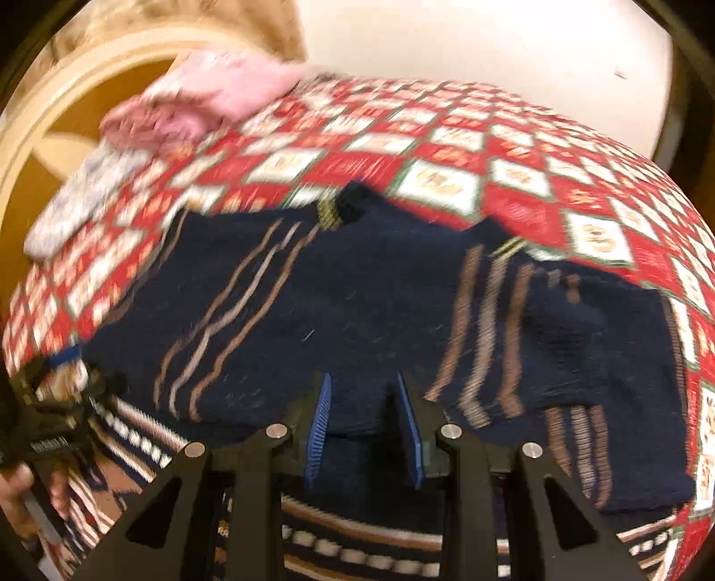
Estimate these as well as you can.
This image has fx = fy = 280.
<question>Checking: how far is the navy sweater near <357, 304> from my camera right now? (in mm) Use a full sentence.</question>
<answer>Relative to the camera, the navy sweater near <357, 304> sits at a depth of 156 millimeters.</answer>
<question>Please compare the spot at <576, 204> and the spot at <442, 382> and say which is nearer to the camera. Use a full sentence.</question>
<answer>Comparing the spot at <576, 204> with the spot at <442, 382>, the nearer to the camera is the spot at <442, 382>.</answer>
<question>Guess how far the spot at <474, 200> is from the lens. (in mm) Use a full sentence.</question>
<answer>The camera sees the spot at <474, 200> at a depth of 245 millimeters.</answer>
